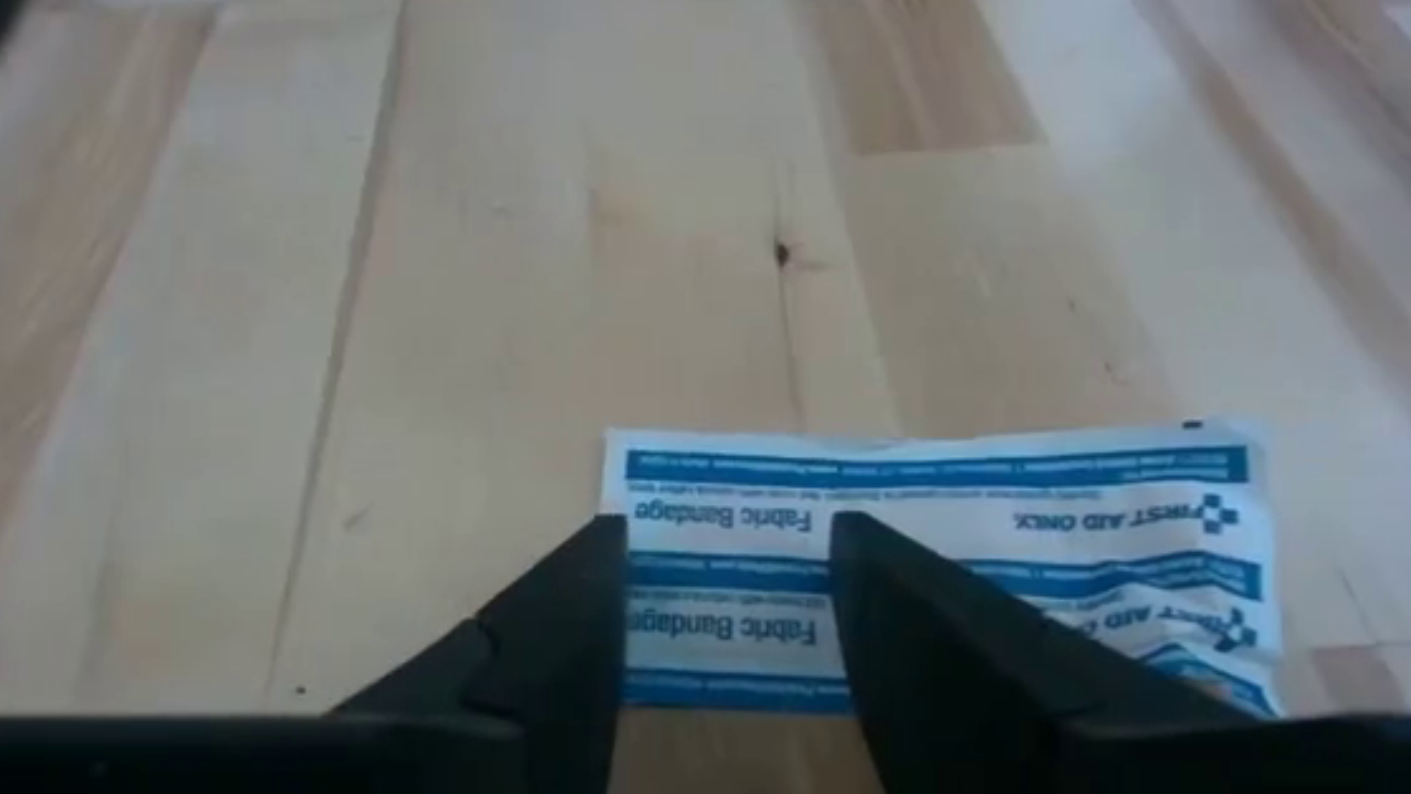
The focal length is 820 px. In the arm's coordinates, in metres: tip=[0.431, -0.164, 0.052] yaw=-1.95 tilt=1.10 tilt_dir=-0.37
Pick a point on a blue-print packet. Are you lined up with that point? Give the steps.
Blue-print packet: pixel (984, 519)
Spot straight below the gripper: (736, 558)
Offset right in the image: about 0.030 m
Offset up in the image: about -0.001 m
Image right, in the arm's axes = (cos(yaw), sin(yaw)) = (cos(-1.95), sin(-1.95)) = (-0.370, -0.929)
Image up, in the arm's axes = (-sin(yaw), cos(yaw)) = (0.929, -0.370)
Move = offset right * image right + offset up * image up = 0.030 * (-0.370, -0.929) + (-0.001) * (0.929, -0.370) = (-0.012, -0.028) m
Goal = tip + move = (0.431, -0.164) + (-0.012, -0.028) = (0.419, -0.192) m
Length of the move = sqrt((-0.012)^2 + (-0.028)^2) = 0.030 m
Lined up (within 0.02 m)? 0.030 >= 0.02, so no
